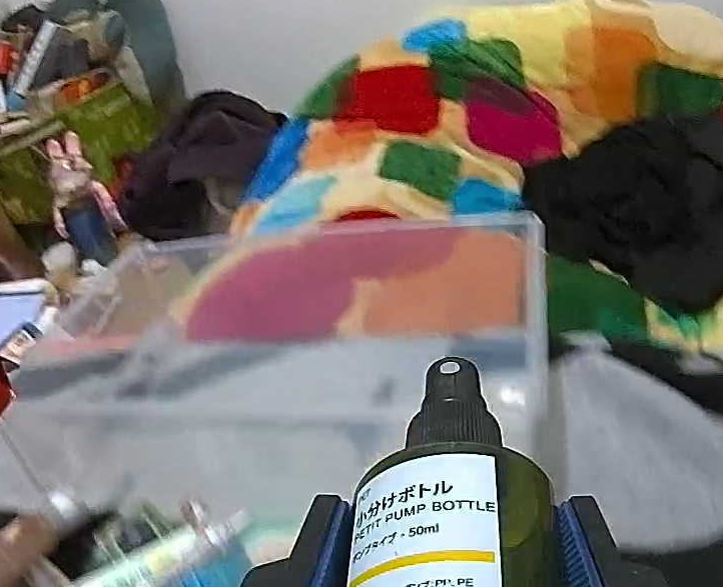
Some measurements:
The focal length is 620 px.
From the camera's viewpoint, the closer of the point at (x=672, y=159) and the point at (x=410, y=283) is the point at (x=410, y=283).
The straight-line distance between the point at (x=672, y=159) and the point at (x=410, y=283) is 49.1 cm.
Judging by eye, the point at (x=269, y=515) is 25.0 cm from the camera.
The nearer to the camera, of the point at (x=384, y=480) and the point at (x=412, y=345), is the point at (x=384, y=480).
Looking through the camera, the point at (x=140, y=398) is about 37.4 cm away.
The distance between the lens and the point at (x=437, y=302) is 35.7 cm.
From the point at (x=140, y=398) to the point at (x=384, y=480) it is 31.0 cm.
